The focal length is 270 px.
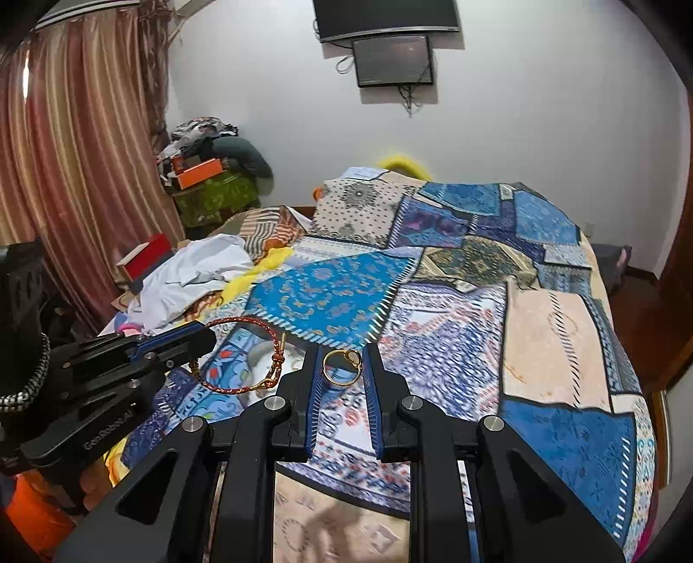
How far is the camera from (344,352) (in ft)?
1.079

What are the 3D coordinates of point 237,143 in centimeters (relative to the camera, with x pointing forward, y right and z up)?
(140.5, -62.1, 88.7)

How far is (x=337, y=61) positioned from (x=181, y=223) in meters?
1.464

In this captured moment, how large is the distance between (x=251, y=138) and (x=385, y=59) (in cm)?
103.6

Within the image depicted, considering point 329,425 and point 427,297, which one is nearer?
point 329,425

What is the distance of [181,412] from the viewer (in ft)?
0.898

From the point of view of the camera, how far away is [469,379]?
23.1 centimetres

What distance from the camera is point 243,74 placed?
1267mm

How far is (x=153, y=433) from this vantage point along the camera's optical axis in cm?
25.5

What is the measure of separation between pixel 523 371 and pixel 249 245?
102.2cm

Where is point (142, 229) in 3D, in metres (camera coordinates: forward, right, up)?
(1.444, -1.334, 0.391)

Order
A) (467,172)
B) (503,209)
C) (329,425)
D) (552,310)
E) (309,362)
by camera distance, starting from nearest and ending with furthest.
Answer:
(309,362), (329,425), (552,310), (503,209), (467,172)

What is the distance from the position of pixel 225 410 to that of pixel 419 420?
279 millimetres

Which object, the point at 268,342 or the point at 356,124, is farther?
the point at 356,124

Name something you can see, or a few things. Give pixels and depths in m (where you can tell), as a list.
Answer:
- blue patchwork bedspread (477, 303): 0.301 m
- gold ring (342, 368)

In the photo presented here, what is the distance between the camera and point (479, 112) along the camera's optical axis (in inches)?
39.80

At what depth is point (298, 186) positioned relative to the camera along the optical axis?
1.703m

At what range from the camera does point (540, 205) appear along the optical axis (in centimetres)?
58.0
